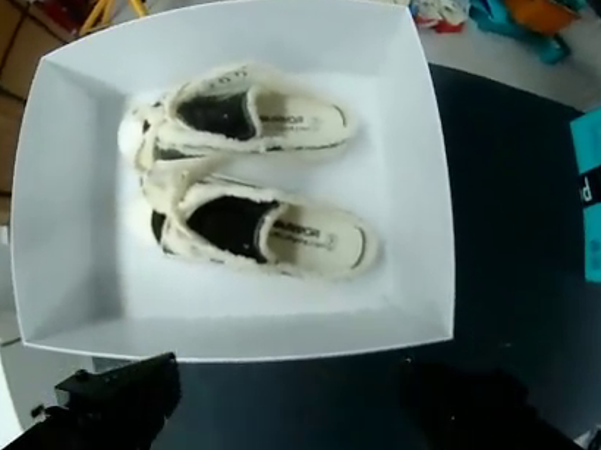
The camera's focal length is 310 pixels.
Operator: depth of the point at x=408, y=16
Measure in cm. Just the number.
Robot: 22.5
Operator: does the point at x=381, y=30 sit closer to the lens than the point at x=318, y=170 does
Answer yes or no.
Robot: yes
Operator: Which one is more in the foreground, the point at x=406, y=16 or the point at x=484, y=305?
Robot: point at x=406, y=16
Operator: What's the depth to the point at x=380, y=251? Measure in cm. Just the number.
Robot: 34.6
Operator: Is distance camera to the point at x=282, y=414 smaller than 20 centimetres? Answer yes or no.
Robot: no
